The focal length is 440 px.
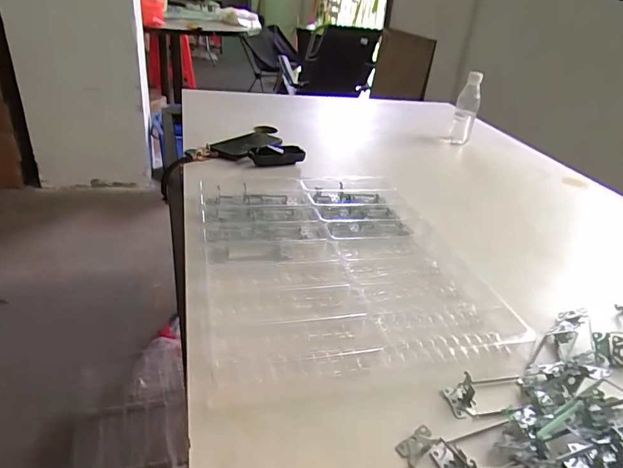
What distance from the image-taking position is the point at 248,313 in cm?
49.0

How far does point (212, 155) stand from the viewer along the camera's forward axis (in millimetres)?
888

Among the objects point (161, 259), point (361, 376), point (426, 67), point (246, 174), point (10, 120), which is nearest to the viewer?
point (361, 376)

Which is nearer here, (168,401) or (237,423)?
(237,423)

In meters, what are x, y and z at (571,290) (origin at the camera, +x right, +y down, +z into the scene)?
(0.496, 0.107, 0.823)

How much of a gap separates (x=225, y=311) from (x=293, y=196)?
288 mm

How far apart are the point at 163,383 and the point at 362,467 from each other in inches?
39.34

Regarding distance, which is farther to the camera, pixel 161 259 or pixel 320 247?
pixel 161 259

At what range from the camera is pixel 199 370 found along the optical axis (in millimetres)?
418

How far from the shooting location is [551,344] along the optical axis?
1.626 feet

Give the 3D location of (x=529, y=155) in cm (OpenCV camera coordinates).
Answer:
(48.6, -17.6, 97.0)

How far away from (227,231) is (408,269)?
253 mm

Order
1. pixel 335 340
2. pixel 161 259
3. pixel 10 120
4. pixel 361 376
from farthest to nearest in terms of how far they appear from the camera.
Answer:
pixel 10 120
pixel 161 259
pixel 335 340
pixel 361 376

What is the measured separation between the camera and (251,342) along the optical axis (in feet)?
1.47

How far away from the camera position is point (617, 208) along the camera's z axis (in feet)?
2.83

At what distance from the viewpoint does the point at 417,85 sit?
2617mm

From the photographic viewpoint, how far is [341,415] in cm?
39.3

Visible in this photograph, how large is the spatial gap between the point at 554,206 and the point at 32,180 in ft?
7.46

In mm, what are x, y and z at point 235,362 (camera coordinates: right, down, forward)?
(-73, 124, 425)

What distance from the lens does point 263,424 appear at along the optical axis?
37.6 cm

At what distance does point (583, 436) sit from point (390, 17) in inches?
106.77

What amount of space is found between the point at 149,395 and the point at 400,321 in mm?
962

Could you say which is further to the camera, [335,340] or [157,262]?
[157,262]
